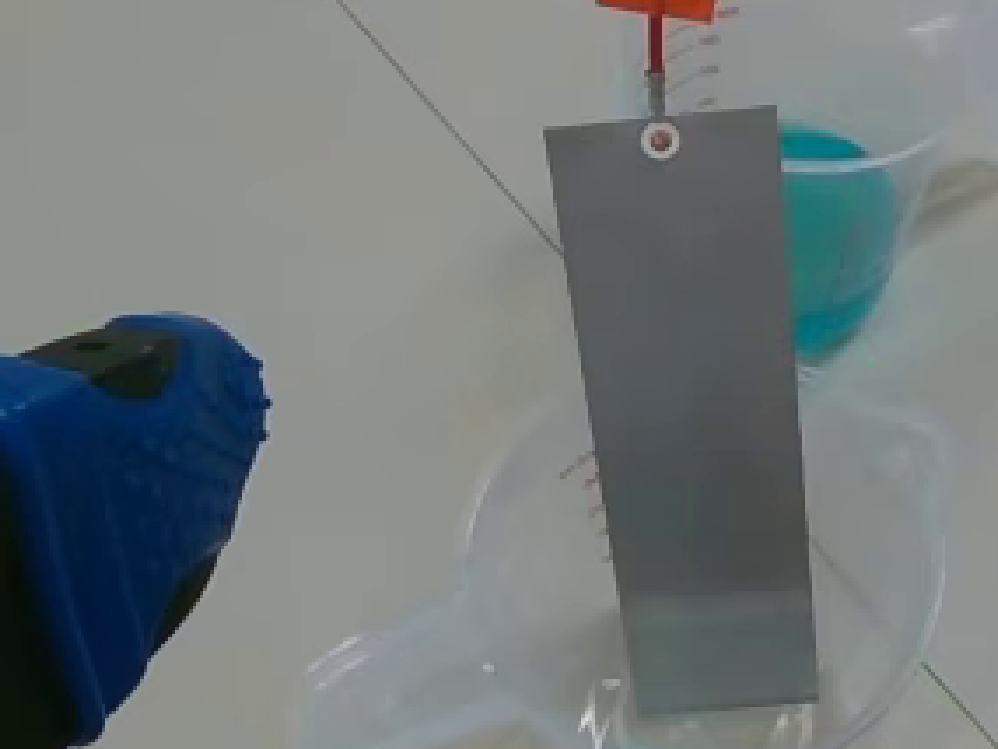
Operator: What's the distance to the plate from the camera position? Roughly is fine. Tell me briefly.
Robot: Measured from the camera, the plate is 12 inches away.
